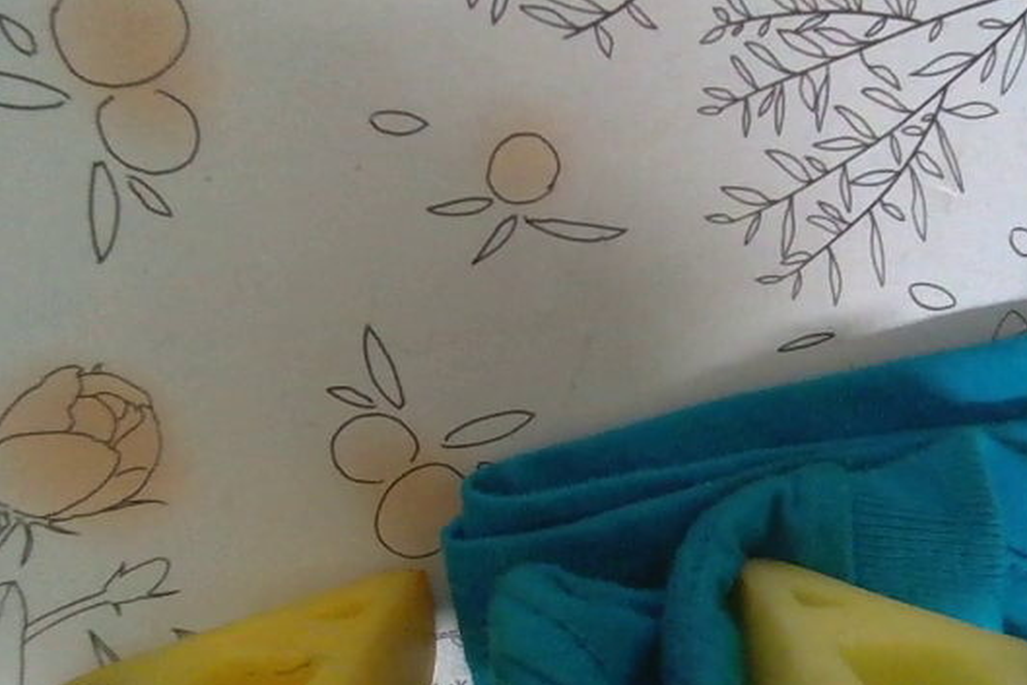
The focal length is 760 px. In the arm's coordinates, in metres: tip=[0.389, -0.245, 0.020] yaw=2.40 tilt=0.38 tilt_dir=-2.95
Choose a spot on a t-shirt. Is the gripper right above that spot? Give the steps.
T-shirt: pixel (868, 480)
Spot straight below the gripper: (578, 601)
Offset right in the image ~ 0.035 m
Offset up in the image ~ 0.015 m
Image right, in the arm's axes = (cos(yaw), sin(yaw)) = (cos(2.40), sin(2.40)) = (-0.737, 0.675)
Image up, in the arm's axes = (-sin(yaw), cos(yaw)) = (-0.675, -0.737)
Move = offset right * image right + offset up * image up = 0.035 * (-0.737, 0.675) + 0.015 * (-0.675, -0.737) = (-0.036, 0.013) m
New position = tip + move = (0.389, -0.245) + (-0.036, 0.013) = (0.353, -0.232) m
Distance to move = sqrt((-0.036)**2 + 0.013**2) = 0.038 m
Lined up (within 0.02 m)? 0.038 >= 0.02, so no
